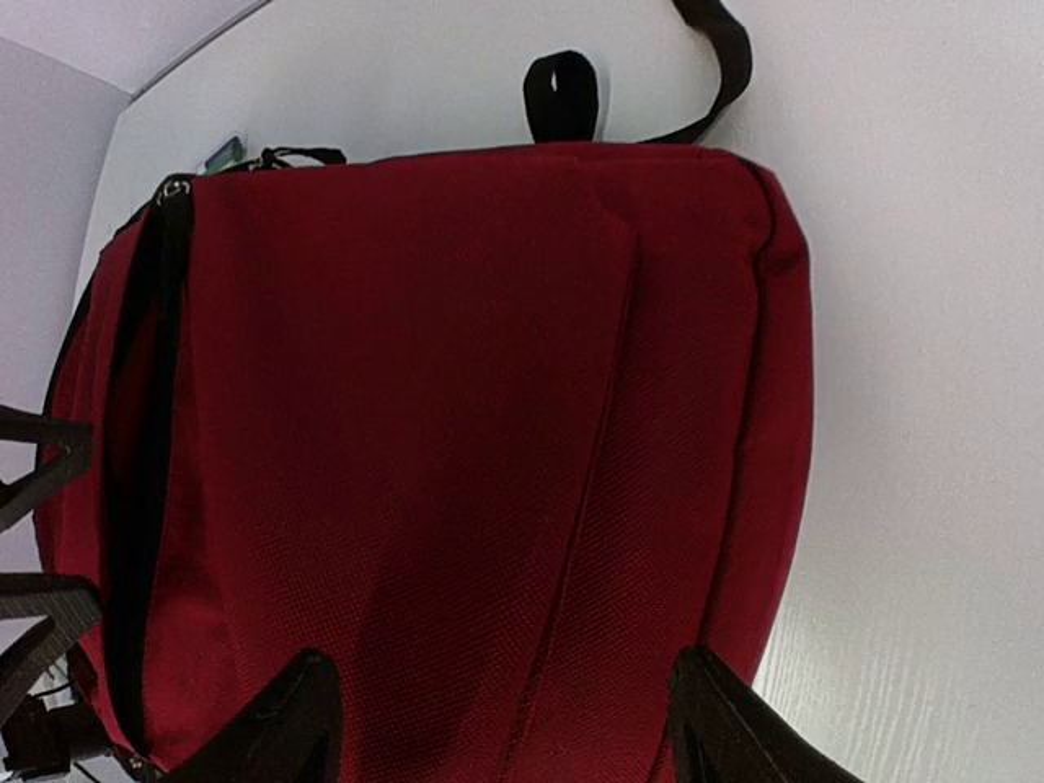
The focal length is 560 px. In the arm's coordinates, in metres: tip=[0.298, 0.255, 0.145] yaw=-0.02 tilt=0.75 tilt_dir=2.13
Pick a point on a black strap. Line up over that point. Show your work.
Black strap: pixel (560, 88)
Where the gripper would land: (676, 555)
Offset right in the image ≈ -0.032 m
Offset up in the image ≈ 0.215 m
Image right, in the arm's axes = (cos(yaw), sin(yaw)) = (cos(-0.02), sin(-0.02)) = (1.000, -0.020)
Image up, in the arm's axes = (-sin(yaw), cos(yaw)) = (0.020, 1.000)
Move = offset right * image right + offset up * image up = -0.032 * (1.000, -0.020) + 0.215 * (0.020, 1.000) = (-0.028, 0.216) m
Target = tip + move = (0.298, 0.255) + (-0.028, 0.216) = (0.270, 0.471) m
Distance to move = sqrt((-0.028)^2 + 0.216^2) = 0.218 m
Lined up before the move (within 0.02 m)? 0.218 >= 0.02, so no
